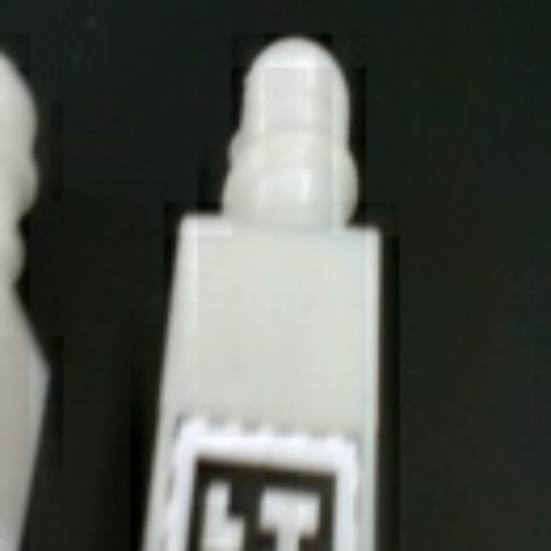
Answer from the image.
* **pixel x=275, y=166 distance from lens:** 112 millimetres.
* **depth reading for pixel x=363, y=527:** 88 millimetres.
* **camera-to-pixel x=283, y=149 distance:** 113 millimetres.
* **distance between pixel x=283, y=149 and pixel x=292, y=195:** 6 millimetres.
